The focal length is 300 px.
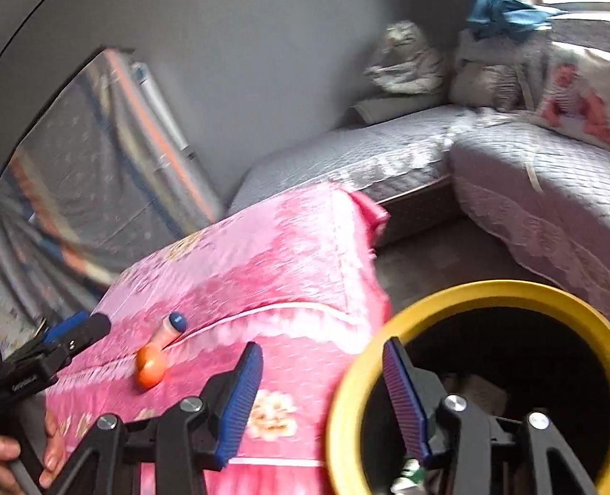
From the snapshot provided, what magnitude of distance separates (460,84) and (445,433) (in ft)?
5.849

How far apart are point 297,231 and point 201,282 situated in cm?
18.7

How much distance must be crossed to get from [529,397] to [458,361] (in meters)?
0.103

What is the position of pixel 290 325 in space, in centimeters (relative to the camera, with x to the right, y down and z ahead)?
(-1.6, 8.4, 31.1)

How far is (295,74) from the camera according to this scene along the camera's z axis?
172.0 cm

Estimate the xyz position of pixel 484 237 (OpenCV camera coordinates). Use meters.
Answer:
(0.729, -0.055, 1.048)

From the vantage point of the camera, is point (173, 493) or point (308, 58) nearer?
point (173, 493)

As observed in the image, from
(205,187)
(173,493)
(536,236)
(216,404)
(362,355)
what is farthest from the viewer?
(205,187)

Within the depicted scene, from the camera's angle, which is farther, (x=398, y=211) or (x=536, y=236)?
(x=398, y=211)

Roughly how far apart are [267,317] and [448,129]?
3.615 feet

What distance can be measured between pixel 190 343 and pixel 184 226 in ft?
4.506

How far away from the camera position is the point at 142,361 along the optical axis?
317 mm

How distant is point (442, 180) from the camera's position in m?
1.035

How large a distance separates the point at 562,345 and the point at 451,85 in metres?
1.763

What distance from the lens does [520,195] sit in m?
0.620

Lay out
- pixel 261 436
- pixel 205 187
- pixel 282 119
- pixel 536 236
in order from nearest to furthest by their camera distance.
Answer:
pixel 261 436 < pixel 536 236 < pixel 205 187 < pixel 282 119

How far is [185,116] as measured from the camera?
5.852 feet

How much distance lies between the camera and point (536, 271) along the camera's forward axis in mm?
619

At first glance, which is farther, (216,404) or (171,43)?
(171,43)

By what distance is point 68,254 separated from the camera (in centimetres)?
158.4

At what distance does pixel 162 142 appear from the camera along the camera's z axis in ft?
4.657

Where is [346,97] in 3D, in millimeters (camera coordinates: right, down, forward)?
(263, -1025, 1810)

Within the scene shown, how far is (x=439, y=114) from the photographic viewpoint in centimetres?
131.1
